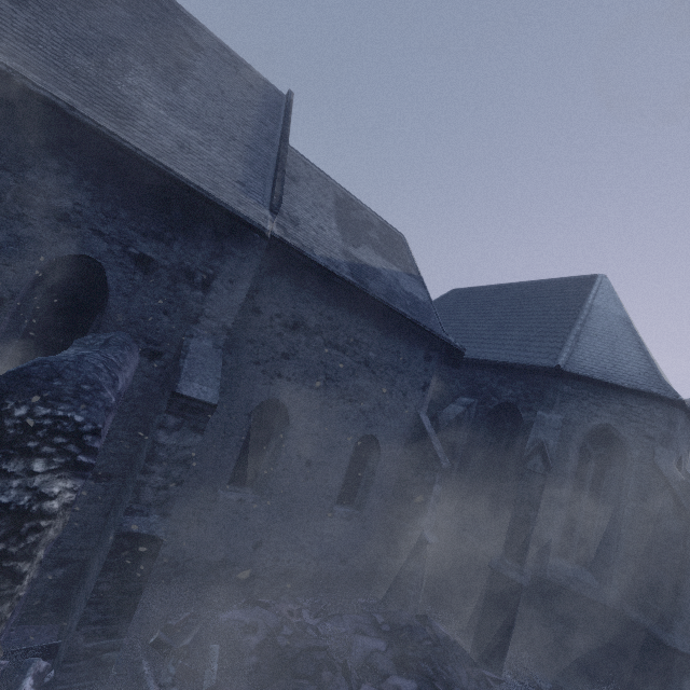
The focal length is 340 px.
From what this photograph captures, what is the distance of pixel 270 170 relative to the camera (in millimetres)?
7988

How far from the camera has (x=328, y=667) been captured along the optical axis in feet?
18.4

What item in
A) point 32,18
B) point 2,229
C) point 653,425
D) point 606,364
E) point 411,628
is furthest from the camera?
point 606,364

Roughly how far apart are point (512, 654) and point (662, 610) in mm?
3301

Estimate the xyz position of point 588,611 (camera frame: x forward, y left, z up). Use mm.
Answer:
(8031, -5660, -6212)

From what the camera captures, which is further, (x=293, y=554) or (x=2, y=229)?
(x=293, y=554)

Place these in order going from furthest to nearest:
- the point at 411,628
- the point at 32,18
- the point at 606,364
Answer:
the point at 606,364 → the point at 411,628 → the point at 32,18

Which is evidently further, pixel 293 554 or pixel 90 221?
pixel 293 554

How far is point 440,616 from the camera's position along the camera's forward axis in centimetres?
910

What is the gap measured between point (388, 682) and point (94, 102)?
10.5 meters

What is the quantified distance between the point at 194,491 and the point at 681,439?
480 inches

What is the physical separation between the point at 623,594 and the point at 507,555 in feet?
9.86

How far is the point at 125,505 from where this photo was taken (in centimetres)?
483

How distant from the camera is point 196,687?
482 centimetres

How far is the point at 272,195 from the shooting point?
734 centimetres

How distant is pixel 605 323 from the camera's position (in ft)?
35.7

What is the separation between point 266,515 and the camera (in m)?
7.51

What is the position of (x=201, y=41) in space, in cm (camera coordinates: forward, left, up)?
(923, 385, 812)

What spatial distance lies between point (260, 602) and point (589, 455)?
8936mm

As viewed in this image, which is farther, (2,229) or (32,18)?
(32,18)

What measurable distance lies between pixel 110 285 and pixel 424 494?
8297 mm

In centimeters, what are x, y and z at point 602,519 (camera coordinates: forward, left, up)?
(883, -658, -446)

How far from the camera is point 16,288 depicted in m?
4.91
